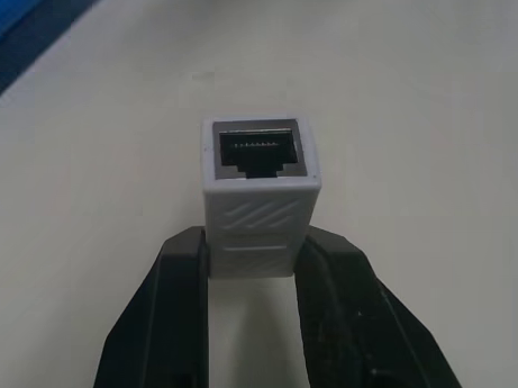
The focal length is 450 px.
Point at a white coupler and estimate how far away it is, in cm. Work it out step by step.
Position in the image: (259, 190)
Edge pixels: (204, 198), (318, 195)
Size in the image = sqrt((318 - 204)^2 + (198 - 195)^2) = 114 px
Actual size: about 2.0 cm
Distance from the camera = focal length * actual size / size in the image = 450 * 2.0 / 114 = 7.9 cm
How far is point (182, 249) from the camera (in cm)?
8.5
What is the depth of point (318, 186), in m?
0.078
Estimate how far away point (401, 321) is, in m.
0.066
